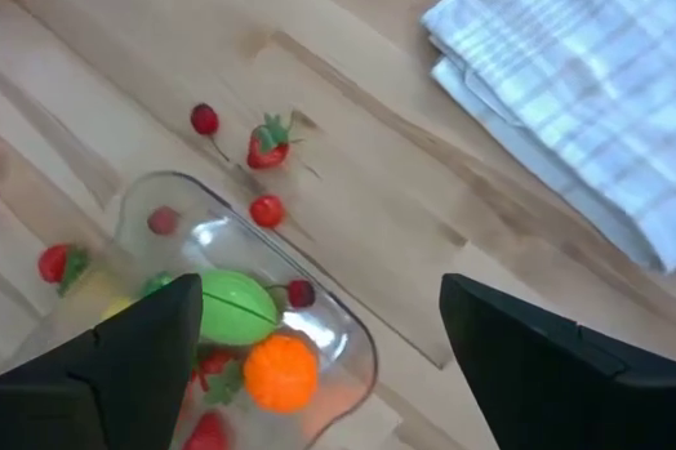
If the white cloth @ (574, 66) were picked up and set down at the small red strawberry @ (213, 435), it would have traveled across the image to the left.
the on-screen vertical direction for getting the white cloth @ (574, 66) to the small red strawberry @ (213, 435) is down
